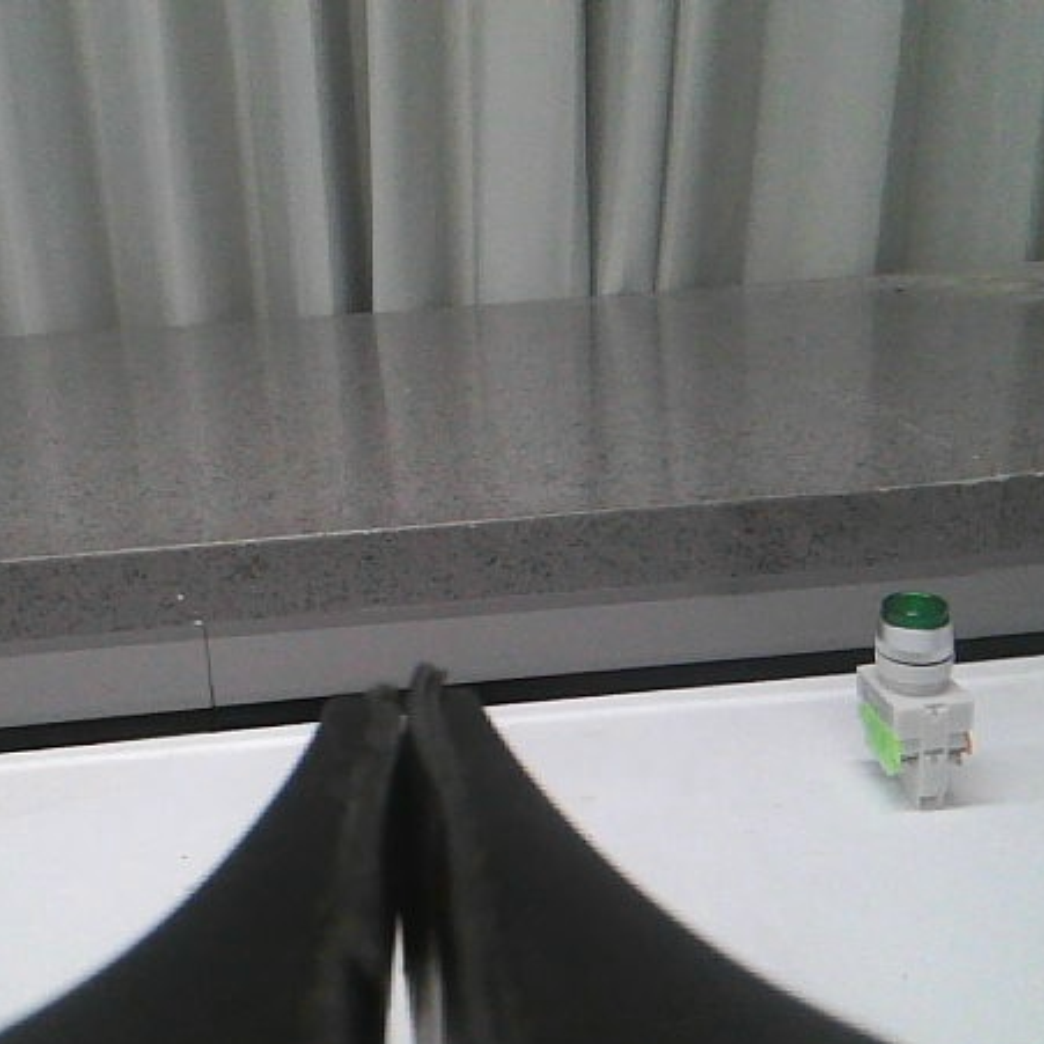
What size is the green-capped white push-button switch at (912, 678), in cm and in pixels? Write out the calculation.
Physical size: about 8.6 cm
Edge pixels: (900, 591), (931, 806)
Apparent size = sqrt((931 - 900)^2 + (806 - 591)^2) = 217 px
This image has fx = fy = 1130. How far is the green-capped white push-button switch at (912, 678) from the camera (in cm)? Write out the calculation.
Depth = focal length * physical size / apparent size = 1130 * 8.6 / 217 = 44.8 cm
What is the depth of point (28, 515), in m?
0.566
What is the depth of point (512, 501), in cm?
54.1
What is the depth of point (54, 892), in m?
0.435
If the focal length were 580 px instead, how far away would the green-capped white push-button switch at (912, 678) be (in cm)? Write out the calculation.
Depth = focal length * physical size / apparent size = 580 * 8.6 / 217 = 23.0 cm
